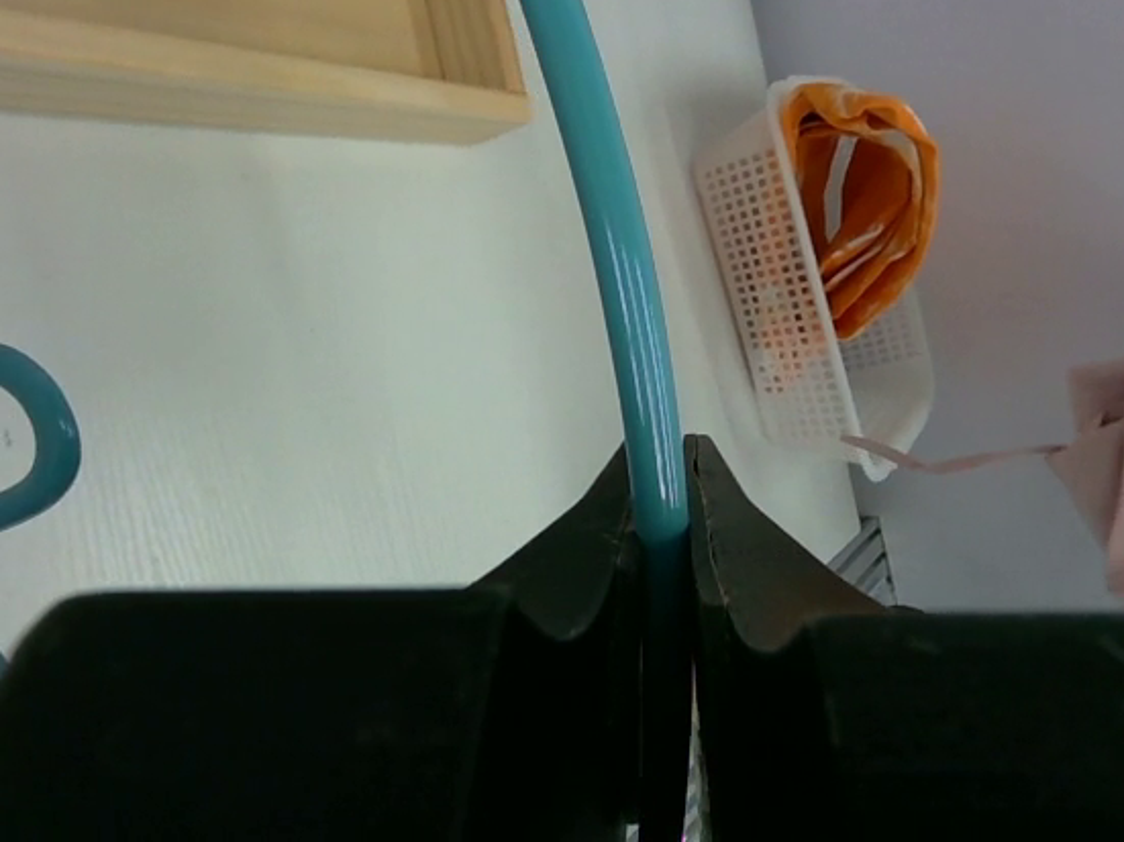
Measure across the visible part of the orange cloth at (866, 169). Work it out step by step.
Real size ≈ 17.2 cm
Edge pixels: (845, 87), (899, 294)
Size in the image = sqrt((899 - 845)^2 + (294 - 87)^2) = 214 px
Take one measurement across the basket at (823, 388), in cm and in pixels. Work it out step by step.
Real size ≈ 32.3 cm
Edge pixels: (767, 100), (872, 479)
Size in the image = sqrt((872 - 767)^2 + (479 - 100)^2) = 393 px
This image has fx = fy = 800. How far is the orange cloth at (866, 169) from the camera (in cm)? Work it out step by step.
Distance from the camera = focal length * real size / size in the image = 800 * 17.2 / 214 = 64.3 cm
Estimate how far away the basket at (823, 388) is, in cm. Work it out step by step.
Distance from the camera = focal length * real size / size in the image = 800 * 32.3 / 393 = 65.8 cm
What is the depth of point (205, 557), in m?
0.319
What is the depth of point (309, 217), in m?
0.384
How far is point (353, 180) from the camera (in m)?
0.409
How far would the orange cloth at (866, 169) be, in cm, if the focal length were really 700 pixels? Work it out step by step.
Distance from the camera = focal length * real size / size in the image = 700 * 17.2 / 214 = 56.3 cm
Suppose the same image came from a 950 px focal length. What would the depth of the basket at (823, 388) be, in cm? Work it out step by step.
Distance from the camera = focal length * real size / size in the image = 950 * 32.3 / 393 = 78.1 cm
